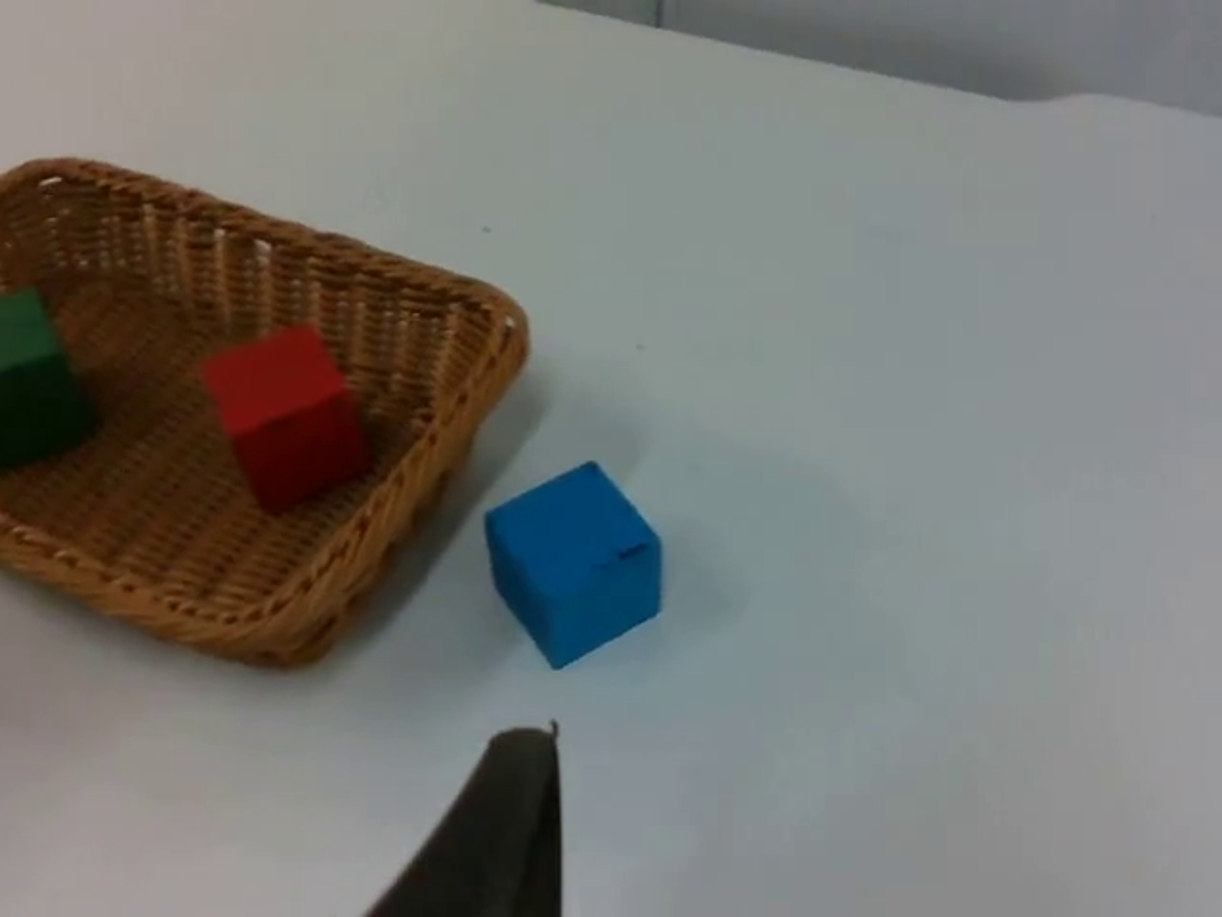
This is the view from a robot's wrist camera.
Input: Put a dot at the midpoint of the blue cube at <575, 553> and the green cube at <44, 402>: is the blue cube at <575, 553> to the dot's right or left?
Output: right
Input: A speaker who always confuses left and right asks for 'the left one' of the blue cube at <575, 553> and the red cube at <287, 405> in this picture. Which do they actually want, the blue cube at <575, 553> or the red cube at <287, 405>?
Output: the blue cube
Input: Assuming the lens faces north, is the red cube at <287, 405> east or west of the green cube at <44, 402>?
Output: east
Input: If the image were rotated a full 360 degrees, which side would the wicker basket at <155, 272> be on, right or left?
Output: left
